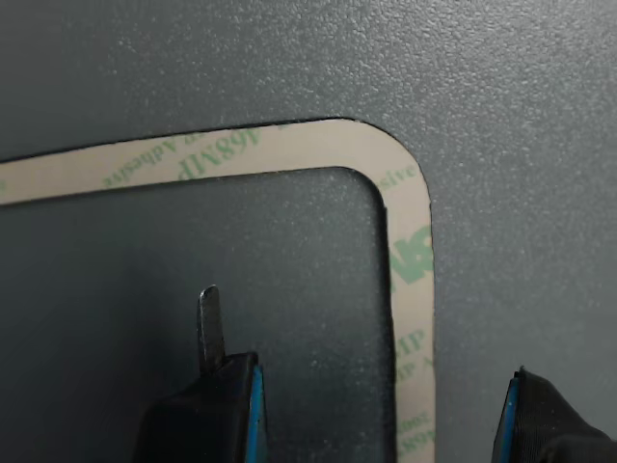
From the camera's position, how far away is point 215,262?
0.167 metres

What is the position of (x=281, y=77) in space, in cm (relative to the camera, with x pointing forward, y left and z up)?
(15.1, 0.9, 3.9)

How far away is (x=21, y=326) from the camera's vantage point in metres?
0.171

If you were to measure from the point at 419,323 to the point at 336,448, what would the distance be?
0.048 metres

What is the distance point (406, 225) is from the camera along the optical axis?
0.161 metres

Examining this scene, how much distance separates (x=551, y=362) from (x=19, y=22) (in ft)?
0.568

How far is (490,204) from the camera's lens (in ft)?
0.535

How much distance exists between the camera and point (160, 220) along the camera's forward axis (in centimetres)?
16.2

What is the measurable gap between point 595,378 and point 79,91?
16.6 cm

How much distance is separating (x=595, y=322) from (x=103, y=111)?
0.476 ft

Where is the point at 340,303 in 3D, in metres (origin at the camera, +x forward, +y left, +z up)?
(0.171, -0.005, -0.014)

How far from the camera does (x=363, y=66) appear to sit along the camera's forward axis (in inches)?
5.92

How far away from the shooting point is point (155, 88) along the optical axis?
0.150 meters

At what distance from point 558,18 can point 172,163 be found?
4.00 inches

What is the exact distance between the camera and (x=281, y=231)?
0.164 m

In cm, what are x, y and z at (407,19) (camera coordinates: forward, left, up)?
(14.6, -2.1, 5.3)

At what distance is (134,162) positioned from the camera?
6.04 inches
